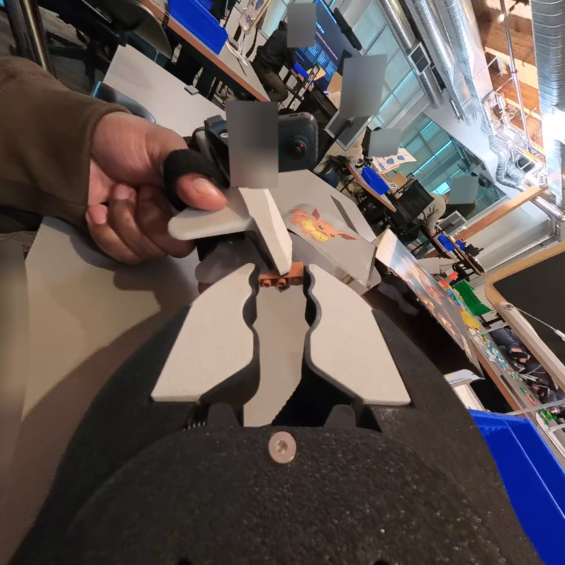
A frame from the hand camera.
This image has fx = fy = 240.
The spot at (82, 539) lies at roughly 4 centimeters from the camera.
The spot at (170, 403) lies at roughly 6 centimeters from the camera.
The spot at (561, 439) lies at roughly 131 centimeters from the camera.
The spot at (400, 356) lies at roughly 8 centimeters from the camera.
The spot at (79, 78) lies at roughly 159 centimeters from the camera.
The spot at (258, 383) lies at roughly 8 centimeters from the camera.
